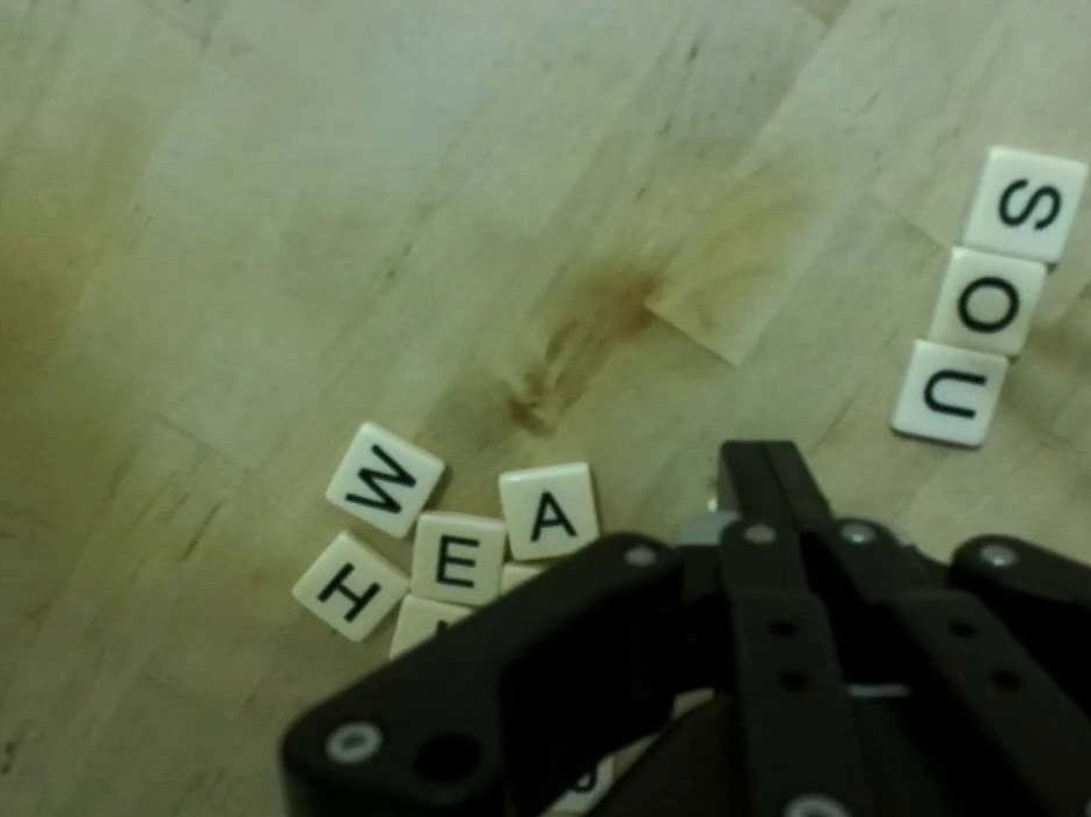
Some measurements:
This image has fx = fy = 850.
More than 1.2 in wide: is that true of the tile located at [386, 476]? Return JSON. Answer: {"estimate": false}
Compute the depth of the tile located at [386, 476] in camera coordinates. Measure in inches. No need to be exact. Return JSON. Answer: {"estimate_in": 7}
